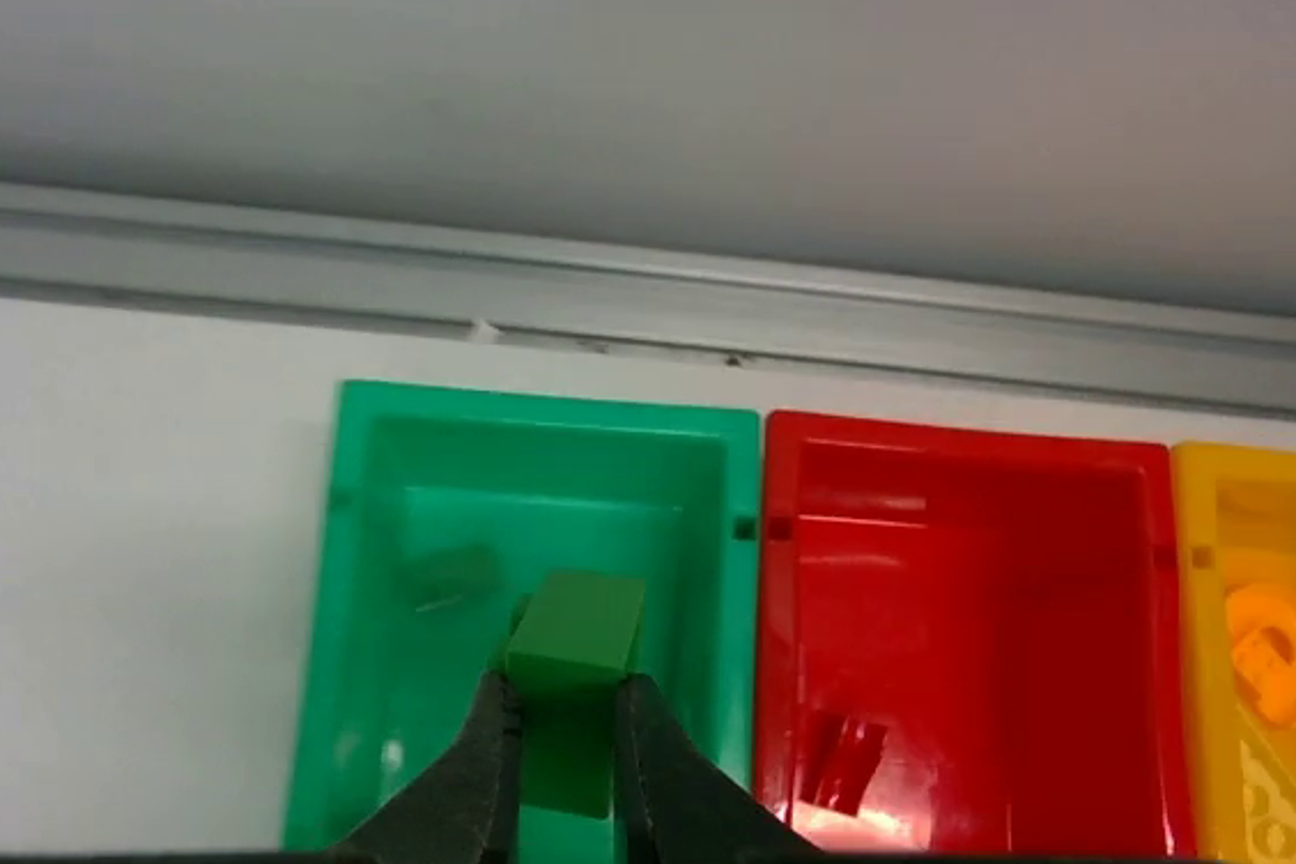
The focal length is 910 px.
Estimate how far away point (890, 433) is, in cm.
25.6
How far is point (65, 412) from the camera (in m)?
0.326
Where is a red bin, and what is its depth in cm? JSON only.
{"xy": [968, 672], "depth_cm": 32.1}
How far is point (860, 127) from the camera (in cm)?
30.4
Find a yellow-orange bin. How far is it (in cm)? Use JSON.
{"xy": [1239, 495], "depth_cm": 27.4}
